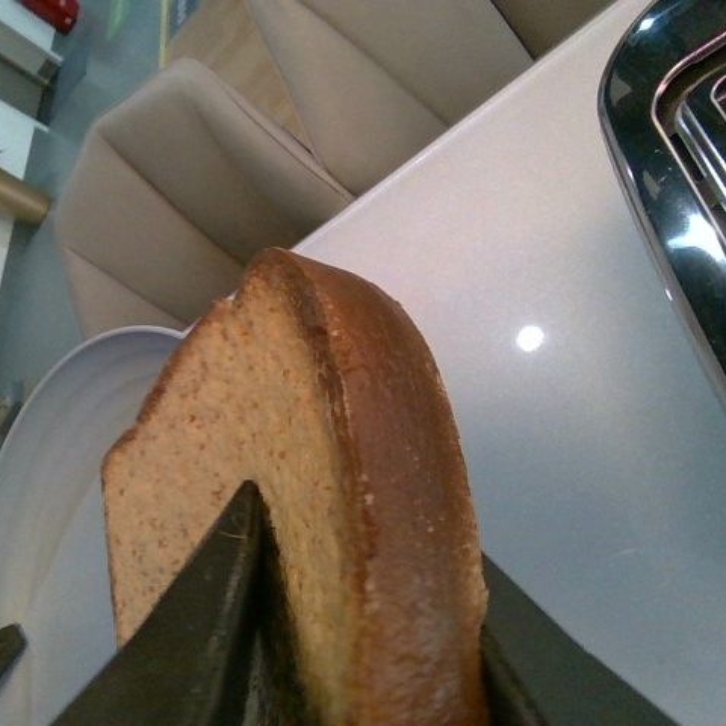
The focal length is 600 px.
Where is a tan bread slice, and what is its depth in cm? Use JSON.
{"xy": [304, 392], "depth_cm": 7.9}
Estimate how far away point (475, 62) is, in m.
0.679
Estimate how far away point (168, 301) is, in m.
0.877
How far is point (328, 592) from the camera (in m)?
0.069
